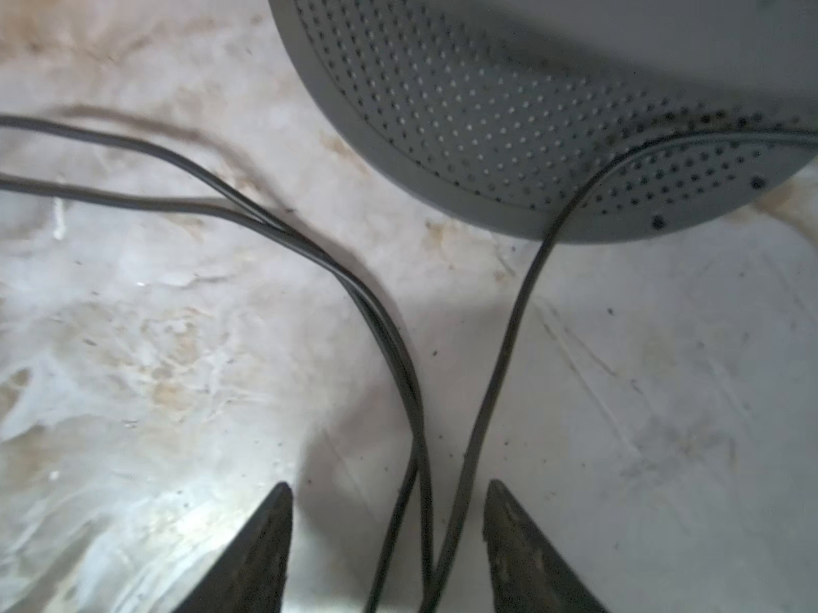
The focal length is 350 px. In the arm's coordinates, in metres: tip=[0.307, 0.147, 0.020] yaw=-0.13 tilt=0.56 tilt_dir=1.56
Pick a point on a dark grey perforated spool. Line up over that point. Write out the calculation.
Dark grey perforated spool: at (490, 128)
Going straight down, the gripper lands at: (385, 490)
Gap right in the image: about 0.032 m
Gap up in the image: about 0.098 m
Image right, in the arm's axes = (cos(yaw), sin(yaw)) = (cos(-0.13), sin(-0.13)) = (0.992, -0.130)
Image up, in the arm's axes = (-sin(yaw), cos(yaw)) = (0.130, 0.992)
Move = gap right * image right + gap up * image up = 0.032 * (0.992, -0.130) + 0.098 * (0.130, 0.992) = (0.044, 0.093) m
New position = tip + move = (0.307, 0.147) + (0.044, 0.093) = (0.351, 0.240) m
Distance to move = sqrt(0.044^2 + 0.093^2) = 0.103 m
Lined up to begin with (within 0.02 m)? 0.103 >= 0.02, so no
